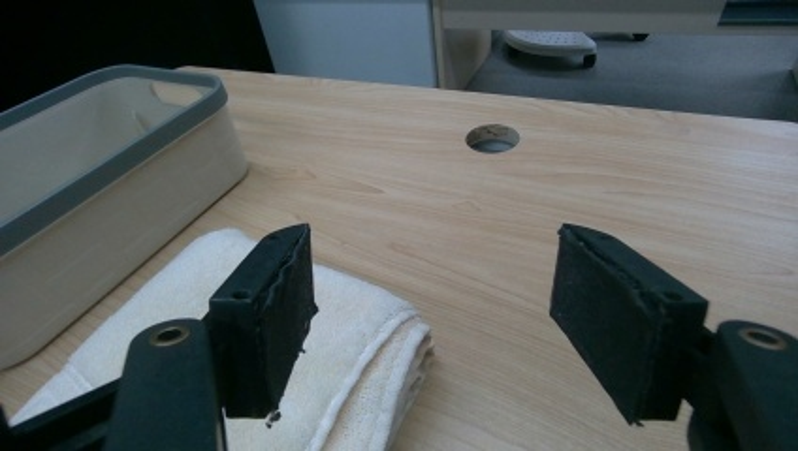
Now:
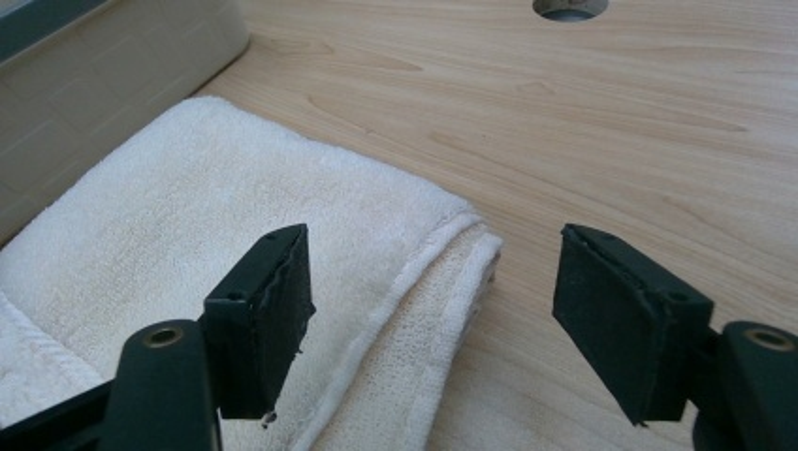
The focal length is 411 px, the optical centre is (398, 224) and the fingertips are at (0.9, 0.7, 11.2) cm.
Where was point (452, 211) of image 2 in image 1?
[396, 309]
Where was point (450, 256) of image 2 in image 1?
[395, 339]
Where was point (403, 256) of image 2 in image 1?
[364, 341]
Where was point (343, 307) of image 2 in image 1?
[326, 377]
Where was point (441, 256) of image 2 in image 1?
[389, 340]
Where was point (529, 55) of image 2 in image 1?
[462, 180]
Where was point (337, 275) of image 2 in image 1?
[322, 355]
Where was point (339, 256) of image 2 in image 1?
[323, 343]
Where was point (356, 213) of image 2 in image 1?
[334, 313]
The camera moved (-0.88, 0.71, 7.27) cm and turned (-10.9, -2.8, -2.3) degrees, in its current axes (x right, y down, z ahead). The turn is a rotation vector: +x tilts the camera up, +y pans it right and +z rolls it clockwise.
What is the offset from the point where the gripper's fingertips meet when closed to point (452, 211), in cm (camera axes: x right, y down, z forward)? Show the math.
In image 1: (396, 309)
Lens distortion: small
Without the rotation = (396, 309) rotated by (10.9, 2.8, 2.3) degrees = (414, 230)
Shift in x = 414 − 452 = -38 px
Pixels from centre = 414 − 398 = 16 px
Depth = (focal length × move right − pixels from centre × move ahead) ÷ shift = (411 × (-0.88) − 16 × 7.27) ÷ (-38) = (-361.68 − 116.32) ÷ (-38) = -478 ÷ (-38) = 12.6 cm
Right of the camera = (x − centre x) × depth ÷ focal length = (452 − 398) × 12.6 ÷ 411 = 1.7 cm
Down from the camera = (y − centre y) × depth ÷ focal length = (211 − 224) × 12.6 ÷ 411 = -0.4 cm
From the fingertips = (right, down, depth) − fingertips = (1.7, -0.4, 12.6) − (0.9, 0.7, 11.2) = (0.8, -1.1, 1.4) cm
Is that point where the fingertips would close? no
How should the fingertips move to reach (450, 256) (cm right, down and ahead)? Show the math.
In image 1: (395, 339)
Lens distortion: small
Without the rotation = (395, 339) rotated by (10.9, 2.8, 2.3) degrees = (412, 258)
Shift in x = 412 − 450 = -38 px
Pixels from centre = 412 − 398 = 14 px
Depth = (focal length × move right − pixels from centre × move ahead) ÷ shift = (411 × (-0.88) − 14 × 7.27) ÷ (-38) = (-361.68 − 101.78) ÷ (-38) = -463.46 ÷ (-38) = 12.2 cm
Right of the camera = (x − centre x) × depth ÷ focal length = (450 − 398) × 12.2 ÷ 411 = 1.5 cm
Down from the camera = (y − centre y) × depth ÷ focal length = (256 − 224) × 12.2 ÷ 411 = 0.9 cm
From the fingertips = (right, down, depth) − fingertips = (1.5, 0.9, 12.2) − (0.9, 0.7, 11.2) = (0.6, 0.2, 1.0) cm
Is that point where the fingertips would close? maybe
